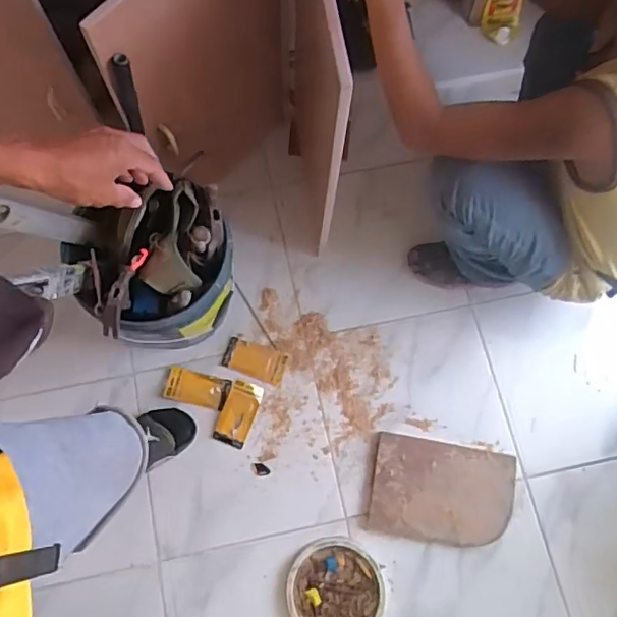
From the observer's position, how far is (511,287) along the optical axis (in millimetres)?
1299

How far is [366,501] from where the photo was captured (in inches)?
45.69

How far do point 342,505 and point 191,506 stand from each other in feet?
1.004

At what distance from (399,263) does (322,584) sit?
0.683m

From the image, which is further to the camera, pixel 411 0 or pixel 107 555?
pixel 411 0

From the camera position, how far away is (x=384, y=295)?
128.0 cm

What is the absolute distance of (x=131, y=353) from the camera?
1209 mm

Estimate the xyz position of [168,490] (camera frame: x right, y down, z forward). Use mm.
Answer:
(-286, 371, 1162)

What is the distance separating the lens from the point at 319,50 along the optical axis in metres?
1.374

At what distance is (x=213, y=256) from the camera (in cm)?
101.2

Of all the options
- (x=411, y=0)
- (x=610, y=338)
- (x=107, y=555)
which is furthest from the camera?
(x=411, y=0)

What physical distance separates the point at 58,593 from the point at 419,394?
0.815m

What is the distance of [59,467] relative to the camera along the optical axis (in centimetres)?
58.0

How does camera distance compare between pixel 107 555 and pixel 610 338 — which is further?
pixel 610 338

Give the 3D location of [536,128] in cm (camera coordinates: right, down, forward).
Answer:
(34.3, -27.1, 86.3)

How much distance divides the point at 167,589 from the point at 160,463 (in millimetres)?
233

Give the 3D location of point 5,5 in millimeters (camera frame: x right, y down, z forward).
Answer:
(-458, -458, 837)

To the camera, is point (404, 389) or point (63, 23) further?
point (404, 389)

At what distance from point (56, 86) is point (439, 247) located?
83.6cm

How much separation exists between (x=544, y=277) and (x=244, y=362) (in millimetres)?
630

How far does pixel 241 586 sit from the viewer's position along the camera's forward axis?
111.1cm

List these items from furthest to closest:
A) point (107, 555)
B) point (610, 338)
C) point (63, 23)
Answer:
point (610, 338) > point (107, 555) > point (63, 23)

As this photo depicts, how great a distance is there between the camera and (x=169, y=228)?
0.985 meters
